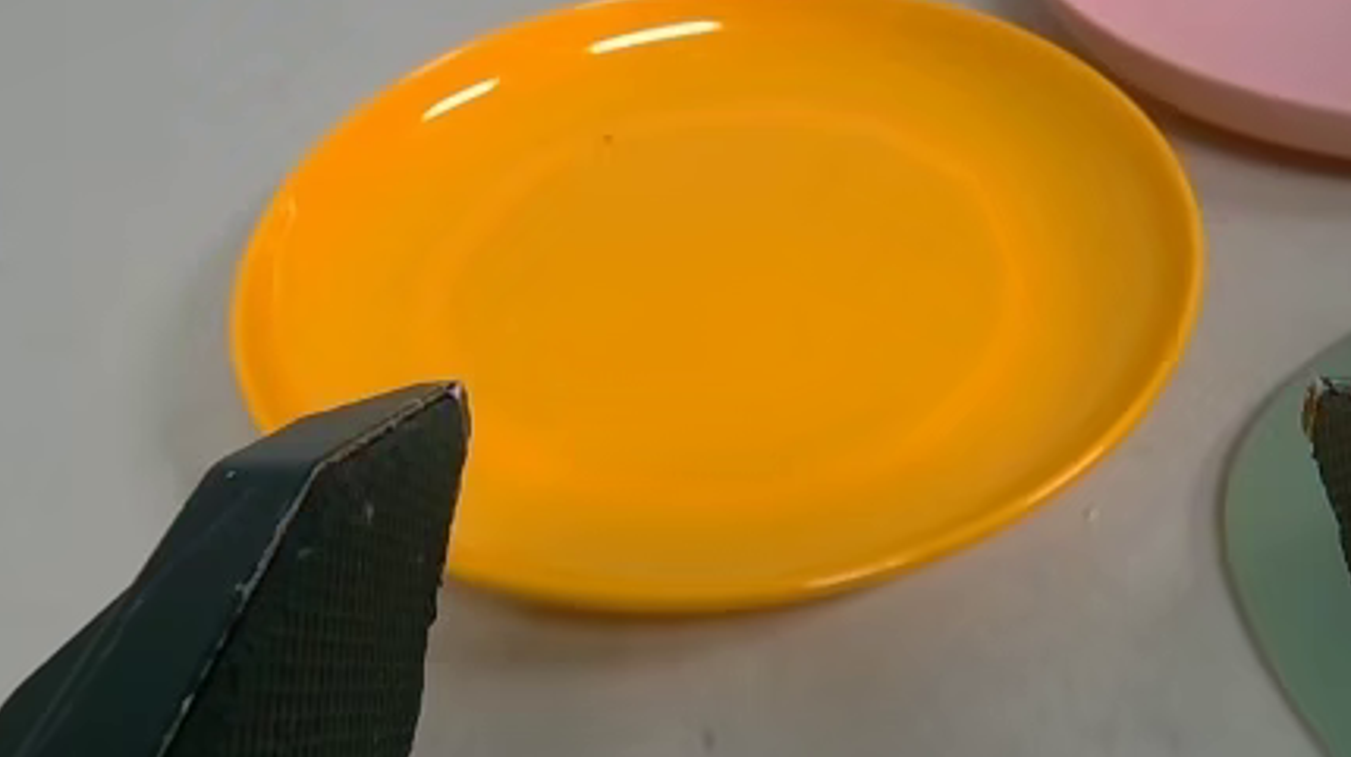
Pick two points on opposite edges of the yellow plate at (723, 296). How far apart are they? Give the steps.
Physical size ≈ 19.1 cm
Edge pixels: (237, 296), (1195, 296)
Size in the image = 1195 - 237 = 958 px
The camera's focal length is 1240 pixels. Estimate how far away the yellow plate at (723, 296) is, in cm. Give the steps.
Depth = focal length · physical size / size in the image = 1240 · 19.1 / 958 = 24.7 cm
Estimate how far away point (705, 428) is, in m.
0.235
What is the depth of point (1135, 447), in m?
0.224
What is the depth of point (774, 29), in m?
0.325
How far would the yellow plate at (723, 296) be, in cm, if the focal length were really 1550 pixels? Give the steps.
Depth = focal length · physical size / size in the image = 1550 · 19.1 / 958 = 30.9 cm
